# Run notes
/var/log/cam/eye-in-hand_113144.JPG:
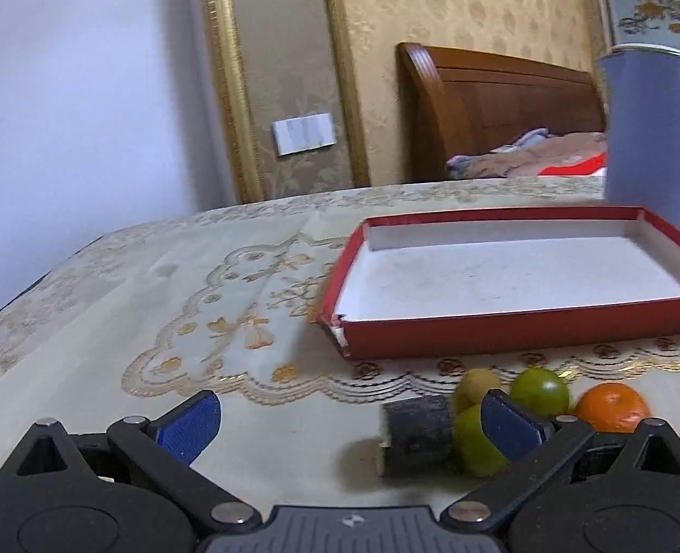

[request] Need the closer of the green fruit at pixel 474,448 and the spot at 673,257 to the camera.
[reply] the green fruit at pixel 474,448
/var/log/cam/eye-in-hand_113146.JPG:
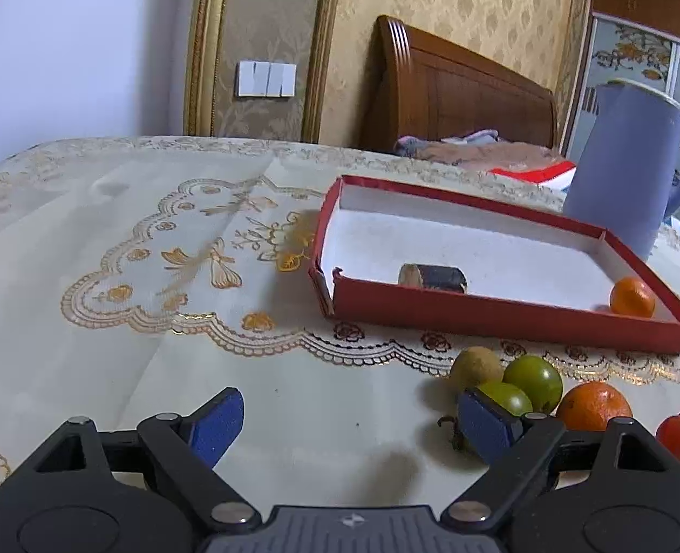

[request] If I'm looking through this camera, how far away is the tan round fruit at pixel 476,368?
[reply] 18.3 centimetres
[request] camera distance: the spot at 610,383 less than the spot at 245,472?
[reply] no
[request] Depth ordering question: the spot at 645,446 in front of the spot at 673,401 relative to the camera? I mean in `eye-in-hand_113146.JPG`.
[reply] yes
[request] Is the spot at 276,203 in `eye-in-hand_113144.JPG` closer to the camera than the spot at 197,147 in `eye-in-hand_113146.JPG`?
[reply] no
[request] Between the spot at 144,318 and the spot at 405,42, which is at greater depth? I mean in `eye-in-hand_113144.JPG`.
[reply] the spot at 405,42
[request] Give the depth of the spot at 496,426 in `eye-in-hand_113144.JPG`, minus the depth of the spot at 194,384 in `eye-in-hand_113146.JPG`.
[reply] -6.5 centimetres
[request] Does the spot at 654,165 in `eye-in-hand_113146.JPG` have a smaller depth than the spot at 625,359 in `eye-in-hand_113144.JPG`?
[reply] no
